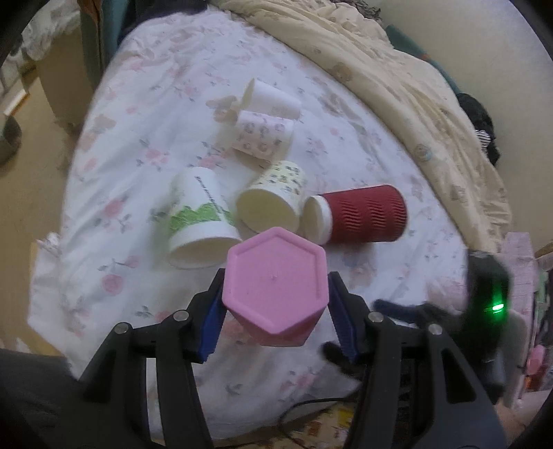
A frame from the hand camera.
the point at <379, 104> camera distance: 42.6 centimetres
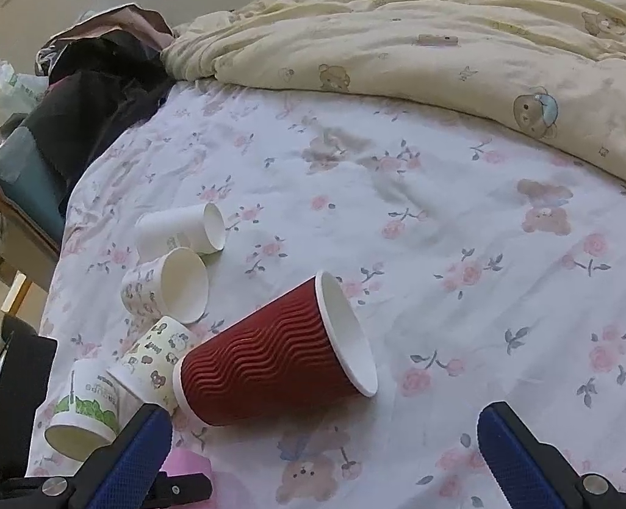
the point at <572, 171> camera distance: 28.3 centimetres
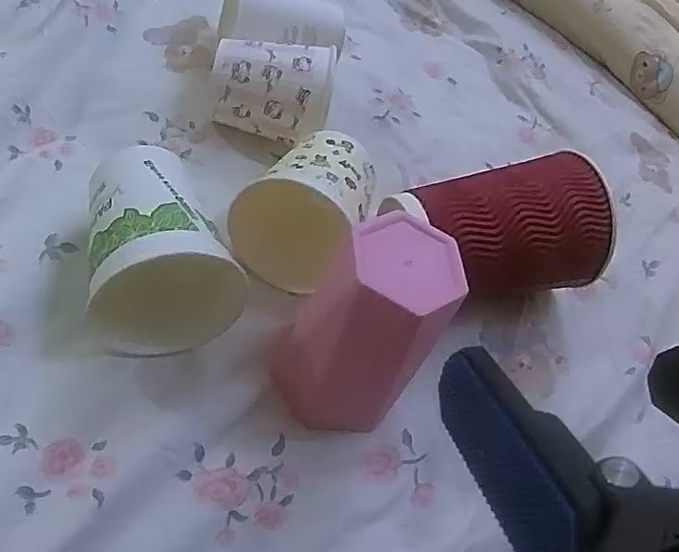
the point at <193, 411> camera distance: 25.5 centimetres
